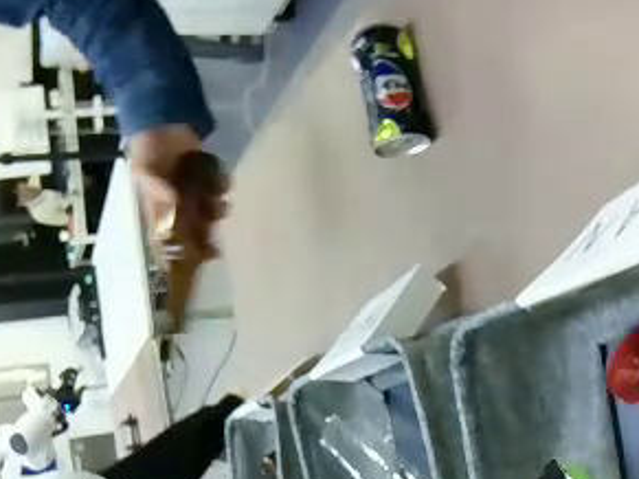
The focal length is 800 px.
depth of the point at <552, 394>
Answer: 51.4cm
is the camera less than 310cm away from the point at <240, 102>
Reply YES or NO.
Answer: NO
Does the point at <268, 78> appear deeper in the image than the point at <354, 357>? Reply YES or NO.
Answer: YES
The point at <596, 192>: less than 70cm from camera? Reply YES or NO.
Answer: YES
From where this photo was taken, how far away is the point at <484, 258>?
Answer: 63.9cm
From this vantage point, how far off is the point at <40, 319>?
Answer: 582.3cm
